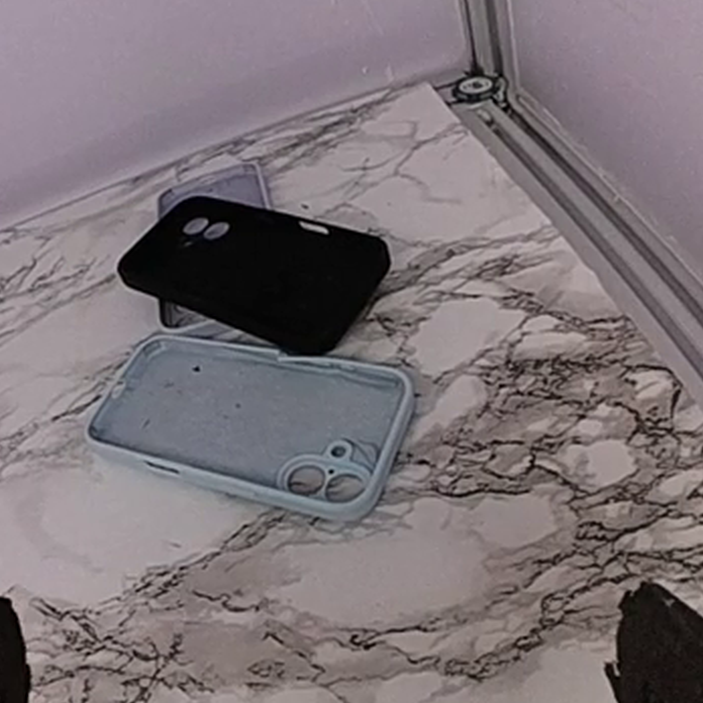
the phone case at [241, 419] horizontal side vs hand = Left.
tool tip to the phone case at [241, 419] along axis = 20.1 cm.
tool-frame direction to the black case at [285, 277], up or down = Down.
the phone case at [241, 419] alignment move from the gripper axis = Left: 3.5 cm / down: 10.6 cm.
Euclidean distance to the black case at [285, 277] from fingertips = 27.3 cm.
